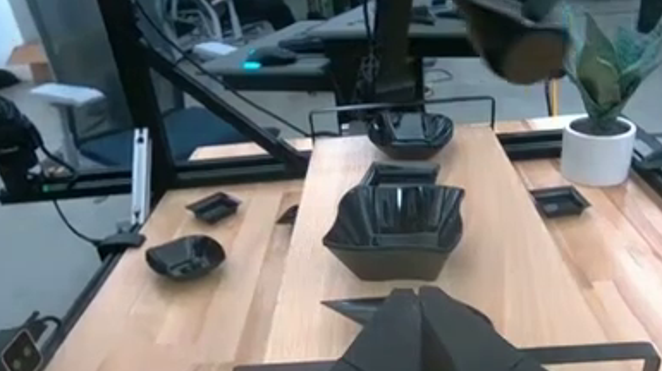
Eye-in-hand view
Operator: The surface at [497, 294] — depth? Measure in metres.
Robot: 0.348 m
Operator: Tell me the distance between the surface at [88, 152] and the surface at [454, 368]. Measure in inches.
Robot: 85.5 in
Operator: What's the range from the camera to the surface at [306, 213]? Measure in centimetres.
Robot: 47.3 cm
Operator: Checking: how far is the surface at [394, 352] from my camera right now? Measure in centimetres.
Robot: 7.5 cm
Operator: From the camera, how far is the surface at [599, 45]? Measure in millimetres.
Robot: 691 mm
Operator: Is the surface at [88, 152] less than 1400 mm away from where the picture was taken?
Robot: no
